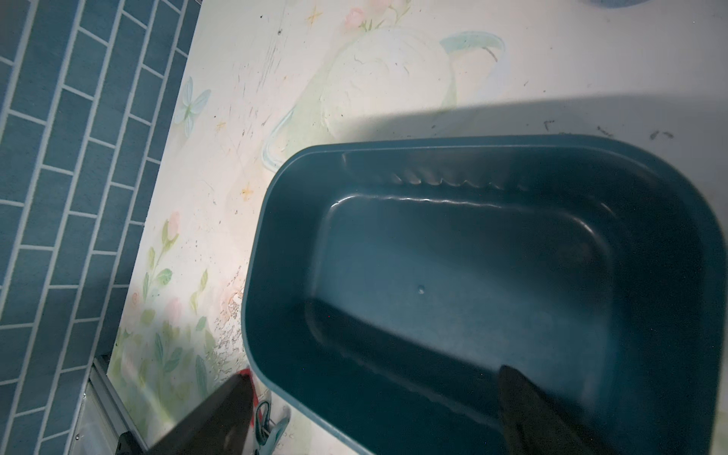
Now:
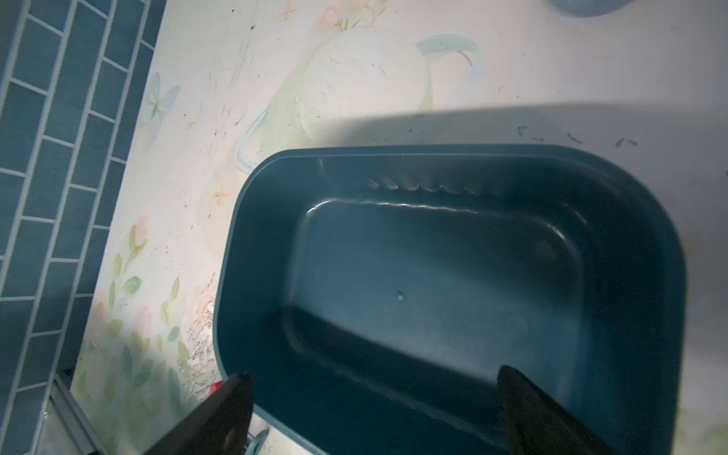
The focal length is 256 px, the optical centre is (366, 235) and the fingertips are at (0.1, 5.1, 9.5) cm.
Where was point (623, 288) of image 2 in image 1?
[658, 284]
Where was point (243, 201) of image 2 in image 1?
[270, 198]
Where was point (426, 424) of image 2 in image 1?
[447, 417]
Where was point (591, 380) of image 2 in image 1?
[621, 379]
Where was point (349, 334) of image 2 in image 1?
[370, 326]
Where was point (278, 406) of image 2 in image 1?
[301, 391]
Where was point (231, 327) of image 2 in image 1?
[256, 318]
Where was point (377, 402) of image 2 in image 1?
[397, 393]
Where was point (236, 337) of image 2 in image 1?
[261, 327]
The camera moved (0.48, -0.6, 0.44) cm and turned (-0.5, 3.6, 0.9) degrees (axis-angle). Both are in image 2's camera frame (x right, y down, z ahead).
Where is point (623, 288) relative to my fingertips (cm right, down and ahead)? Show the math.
Match in image 1: (658, 284)
Lens distortion: small
Without the rotation = (658, 284) rotated by (0.5, -3.6, -0.9) degrees = (624, 274)
Disparity in y = 274 - 288 = -14 px
Pixels from centre = 274 - 235 = 39 px
Depth = (focal length × move down - pixels from centre × move ahead) / disparity = (256 × (-0.6) - 39 × 0.44) / (-14) = (-153.6 - 17.16) / (-14) = -170.76 / (-14) = 12.2 cm
Right of the camera = (x - centre x) × depth / focal length = (623 - 366) × 12.2 / 256 = 12.2 cm
Down from the camera = (y - centre y) × depth / focal length = (288 - 235) × 12.2 / 256 = 2.5 cm
From the fingertips = (right, down, depth) - fingertips = (12.2, 2.5, 12.2) - (0.1, 5.1, 9.5) = (12.1, -2.6, 2.7) cm
If I closed now, would that point be between the fingertips? no
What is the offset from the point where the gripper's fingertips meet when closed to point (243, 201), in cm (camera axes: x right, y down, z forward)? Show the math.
Match in image 1: (270, 198)
Lens distortion: small
Without the rotation = (270, 198) rotated by (0.5, -3.6, -0.9) degrees = (250, 196)
Disparity in x = 250 - 243 = 7 px, too small to triangulate
Estimated depth ≈ 19.5 cm
Right of the camera ≈ -9.4 cm
Down from the camera ≈ -2.4 cm
From the fingertips = (right, down, depth) - fingertips = (-9.4, -2.4, 19.5) - (0.1, 5.1, 9.5) = (-9.5, -7.5, 10.0) cm
If I closed now, would that point be between the fingertips? no
